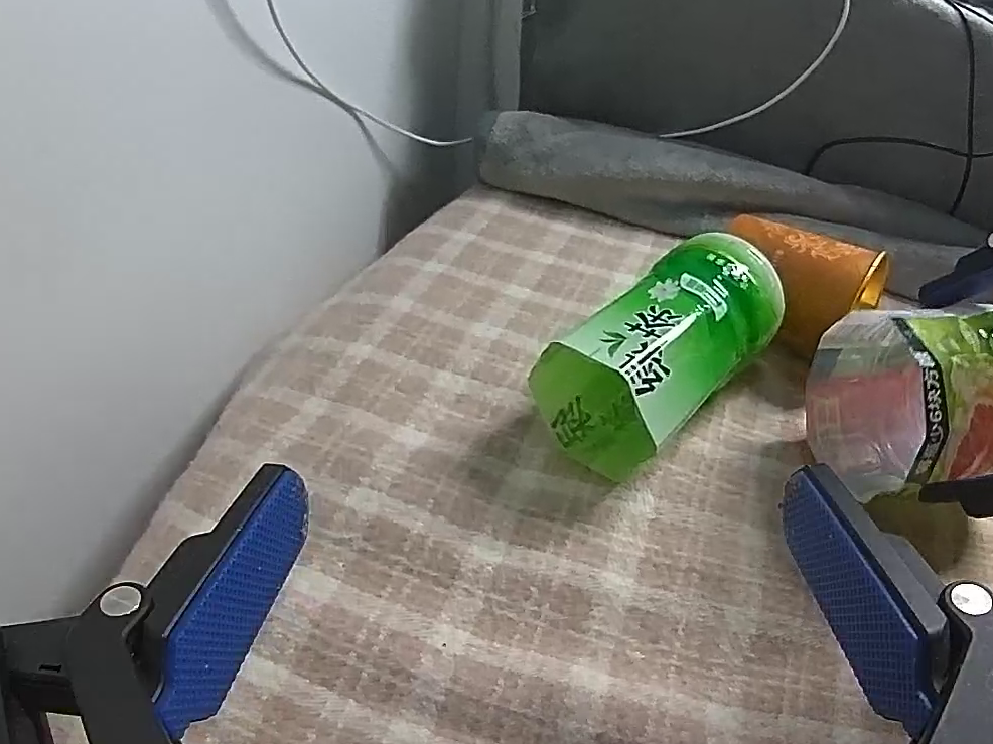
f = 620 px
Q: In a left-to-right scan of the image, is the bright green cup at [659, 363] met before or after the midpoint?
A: after
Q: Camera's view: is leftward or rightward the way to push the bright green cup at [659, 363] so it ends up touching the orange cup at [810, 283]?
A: rightward
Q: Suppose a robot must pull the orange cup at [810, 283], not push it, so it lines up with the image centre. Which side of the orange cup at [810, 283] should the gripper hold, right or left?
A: left
